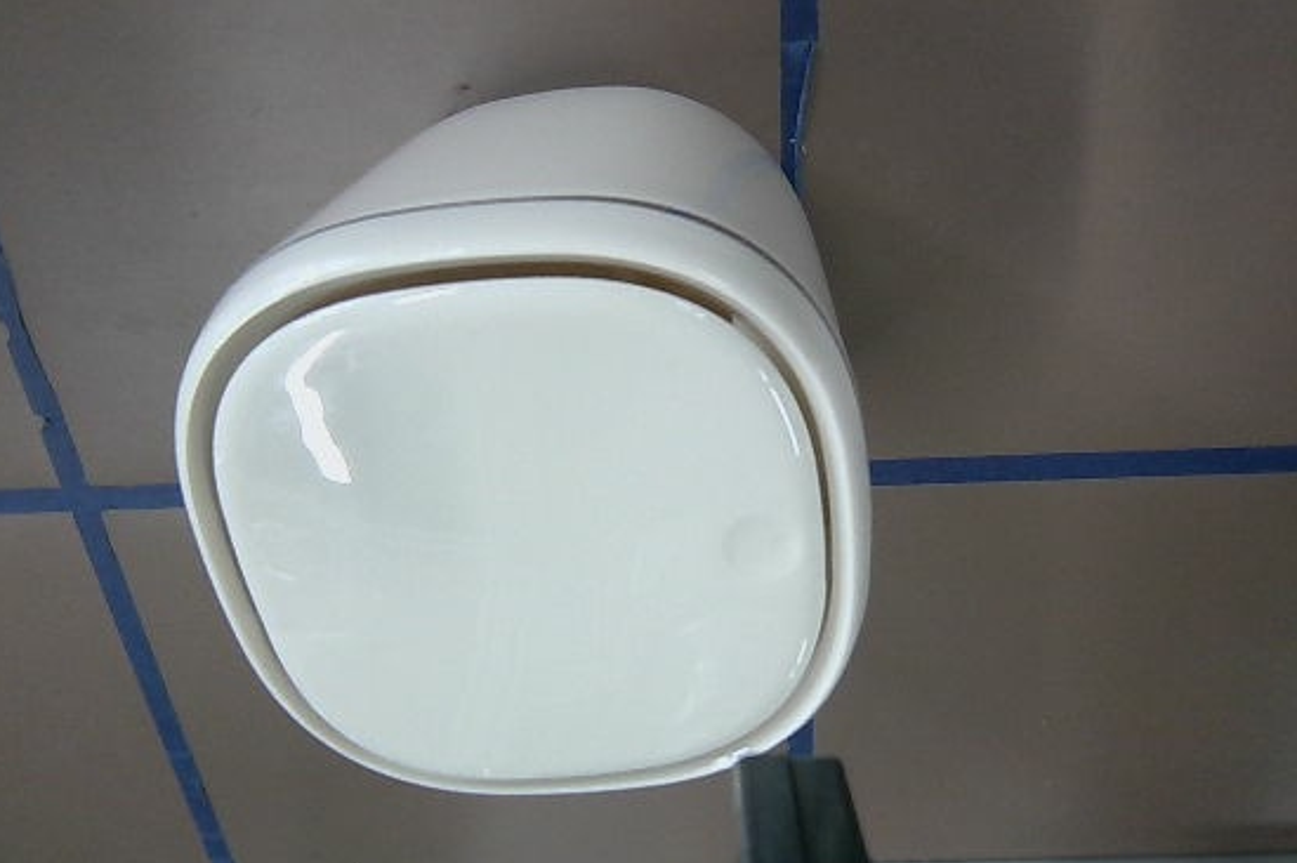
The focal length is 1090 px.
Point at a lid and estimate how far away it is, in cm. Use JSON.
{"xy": [522, 501], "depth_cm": 19.4}
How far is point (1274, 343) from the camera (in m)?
0.328
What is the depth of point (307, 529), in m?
0.198
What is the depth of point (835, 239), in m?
0.315
